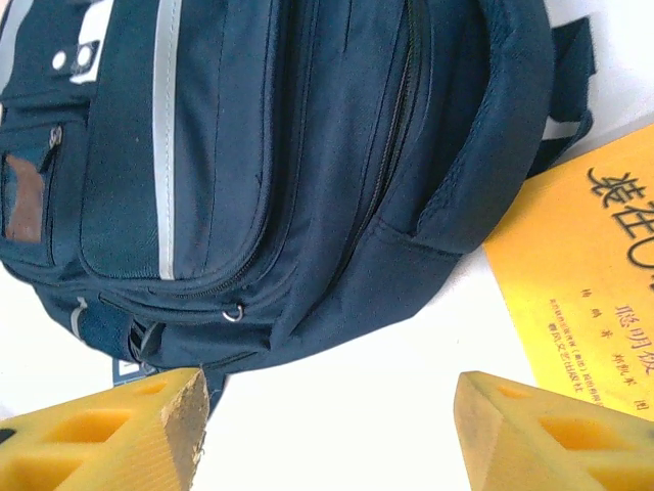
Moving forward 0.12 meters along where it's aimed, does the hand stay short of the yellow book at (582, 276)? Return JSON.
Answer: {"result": false}
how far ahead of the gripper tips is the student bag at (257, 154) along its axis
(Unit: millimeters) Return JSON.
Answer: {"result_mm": 106}
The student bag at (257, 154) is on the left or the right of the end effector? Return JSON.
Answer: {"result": "left"}
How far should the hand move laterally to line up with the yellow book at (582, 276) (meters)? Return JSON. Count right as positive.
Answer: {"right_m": 0.10}
